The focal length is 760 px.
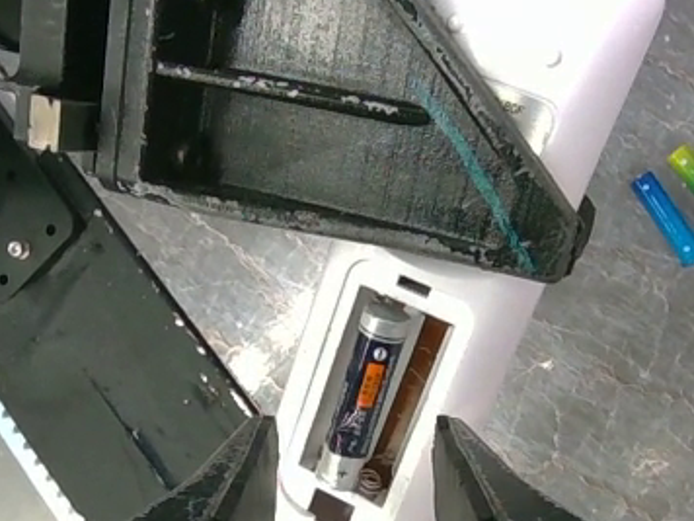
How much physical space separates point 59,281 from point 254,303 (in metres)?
0.114

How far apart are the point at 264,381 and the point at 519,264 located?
259 mm

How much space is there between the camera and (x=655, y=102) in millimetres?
332

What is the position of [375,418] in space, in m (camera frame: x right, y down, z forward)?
(0.006, 0.034, 0.160)

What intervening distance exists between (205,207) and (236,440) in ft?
0.145

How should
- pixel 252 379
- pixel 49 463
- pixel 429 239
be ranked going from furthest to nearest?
pixel 49 463 → pixel 252 379 → pixel 429 239

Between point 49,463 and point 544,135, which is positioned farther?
point 49,463

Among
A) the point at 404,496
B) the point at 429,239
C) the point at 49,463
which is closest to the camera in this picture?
the point at 429,239

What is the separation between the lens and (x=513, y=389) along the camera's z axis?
340 millimetres

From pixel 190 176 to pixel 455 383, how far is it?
0.218ft

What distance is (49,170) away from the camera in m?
0.420

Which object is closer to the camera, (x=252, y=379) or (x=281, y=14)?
(x=281, y=14)

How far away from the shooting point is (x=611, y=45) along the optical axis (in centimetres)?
13.7

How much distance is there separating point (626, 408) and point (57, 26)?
10.80 inches

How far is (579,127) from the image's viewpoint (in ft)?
0.460

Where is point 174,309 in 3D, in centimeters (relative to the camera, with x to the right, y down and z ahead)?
(-8.9, 2.6, 39.4)

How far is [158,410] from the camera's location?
392 millimetres

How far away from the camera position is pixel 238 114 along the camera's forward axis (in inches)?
5.87

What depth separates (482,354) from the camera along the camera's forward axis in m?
0.153

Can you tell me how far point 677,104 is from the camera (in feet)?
1.080

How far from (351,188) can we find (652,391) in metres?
0.231

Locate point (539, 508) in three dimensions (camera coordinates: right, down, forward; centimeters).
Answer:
(2.5, 3.2, 9.4)

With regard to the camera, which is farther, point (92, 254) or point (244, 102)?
point (92, 254)
